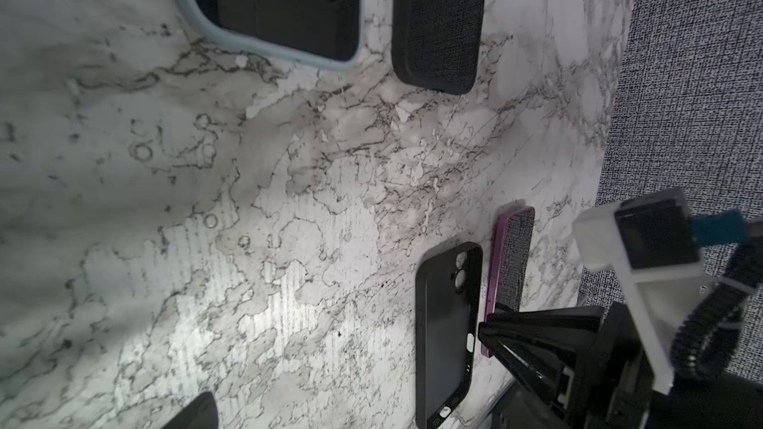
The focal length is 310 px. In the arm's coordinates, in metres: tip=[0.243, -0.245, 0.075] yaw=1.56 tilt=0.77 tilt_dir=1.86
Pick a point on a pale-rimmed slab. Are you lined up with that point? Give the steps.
Pale-rimmed slab: at (280, 4)
Where the gripper would land if lowered vertically: (256, 322)
Offset right in the image ≈ 0.016 m
Offset up in the image ≈ 0.121 m
Image right, in the arm's axes = (cos(yaw), sin(yaw)) = (cos(1.56), sin(1.56)) = (0.011, 1.000)
Image up, in the arm's axes = (-sin(yaw), cos(yaw)) = (-1.000, 0.011)
Move = offset right × image right + offset up × image up = 0.016 × (0.011, 1.000) + 0.121 × (-1.000, 0.011) = (-0.121, 0.017) m
Goal = tip + move = (0.243, -0.245) + (-0.121, 0.017) = (0.122, -0.228) m
Distance to move = √((-0.121)² + 0.017²) = 0.122 m
Lined up (within 0.02 m)? 0.122 ≥ 0.02, so no
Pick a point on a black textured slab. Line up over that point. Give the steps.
Black textured slab: at (437, 19)
Where the gripper would land if lowered vertically: (256, 322)
Offset right in the image ≈ 0.114 m
Offset up in the image ≈ 0.138 m
Image right, in the arm's axes = (cos(yaw), sin(yaw)) = (cos(1.56), sin(1.56)) = (0.011, 1.000)
Image up, in the arm's axes = (-sin(yaw), cos(yaw)) = (-1.000, 0.011)
Move = offset right × image right + offset up × image up = 0.114 × (0.011, 1.000) + 0.138 × (-1.000, 0.011) = (-0.137, 0.116) m
Goal = tip + move = (0.243, -0.245) + (-0.137, 0.116) = (0.106, -0.129) m
Distance to move = √((-0.137)² + 0.116²) = 0.180 m
Already lined up (within 0.02 m)? 0.180 ≥ 0.02, so no
